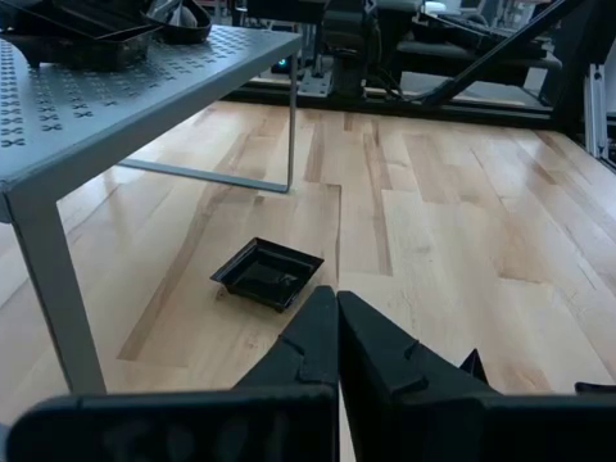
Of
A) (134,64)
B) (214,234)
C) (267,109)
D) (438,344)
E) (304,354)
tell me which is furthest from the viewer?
(267,109)

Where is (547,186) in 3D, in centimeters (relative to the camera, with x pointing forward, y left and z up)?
(52.5, -30.2, 5.6)

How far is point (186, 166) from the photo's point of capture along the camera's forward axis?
499 millimetres

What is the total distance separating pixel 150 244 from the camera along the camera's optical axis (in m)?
0.36

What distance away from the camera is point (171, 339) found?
270 mm

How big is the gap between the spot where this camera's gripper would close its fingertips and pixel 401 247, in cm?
28.2

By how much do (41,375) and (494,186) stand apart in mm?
495

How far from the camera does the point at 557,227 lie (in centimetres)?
43.3

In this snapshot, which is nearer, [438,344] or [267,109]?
[438,344]

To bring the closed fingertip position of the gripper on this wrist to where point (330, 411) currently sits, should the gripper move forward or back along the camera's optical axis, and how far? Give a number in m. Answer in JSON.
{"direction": "back", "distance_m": 0.073}

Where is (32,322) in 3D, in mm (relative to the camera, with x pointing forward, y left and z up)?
(279, 189, -63)

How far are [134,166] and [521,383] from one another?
445mm

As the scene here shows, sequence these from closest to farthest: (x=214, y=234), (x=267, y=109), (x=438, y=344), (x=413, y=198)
(x=438, y=344), (x=214, y=234), (x=413, y=198), (x=267, y=109)

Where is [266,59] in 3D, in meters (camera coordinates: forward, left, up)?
(0.290, 0.029, 0.119)

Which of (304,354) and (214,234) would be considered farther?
(214,234)

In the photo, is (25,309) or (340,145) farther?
(340,145)

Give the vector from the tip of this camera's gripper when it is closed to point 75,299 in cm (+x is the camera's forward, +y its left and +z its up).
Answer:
(3.6, 9.1, -0.4)

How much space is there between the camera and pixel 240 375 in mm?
249

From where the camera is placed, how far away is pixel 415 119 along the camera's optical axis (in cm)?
73.4

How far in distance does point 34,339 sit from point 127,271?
0.262 feet

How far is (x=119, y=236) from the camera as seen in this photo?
1.203ft

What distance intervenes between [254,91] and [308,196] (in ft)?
1.24

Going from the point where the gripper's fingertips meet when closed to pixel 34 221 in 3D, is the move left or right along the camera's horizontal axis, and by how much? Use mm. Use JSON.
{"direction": "left", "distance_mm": 89}

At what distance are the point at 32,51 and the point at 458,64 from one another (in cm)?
110.4

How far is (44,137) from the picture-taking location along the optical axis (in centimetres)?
13.7

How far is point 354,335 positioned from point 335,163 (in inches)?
18.67

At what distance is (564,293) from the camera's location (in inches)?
13.31
